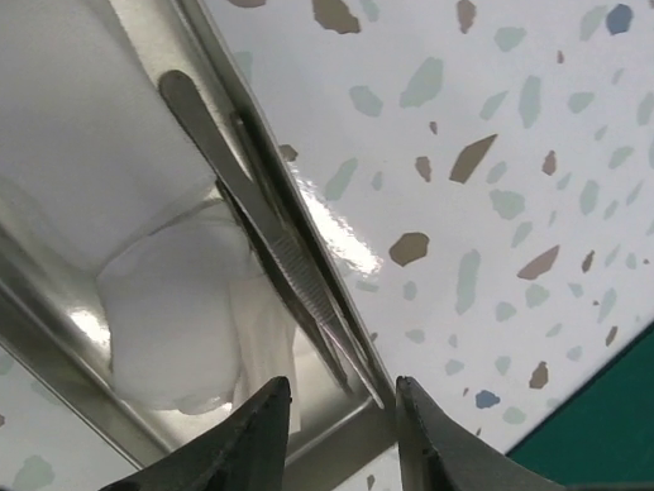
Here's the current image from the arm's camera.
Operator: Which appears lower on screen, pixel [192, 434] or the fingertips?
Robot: pixel [192, 434]
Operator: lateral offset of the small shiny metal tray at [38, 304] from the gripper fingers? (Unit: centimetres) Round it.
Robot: left: 9cm
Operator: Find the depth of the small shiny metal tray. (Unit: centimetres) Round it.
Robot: around 15cm
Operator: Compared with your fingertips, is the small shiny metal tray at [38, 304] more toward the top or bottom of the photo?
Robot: top
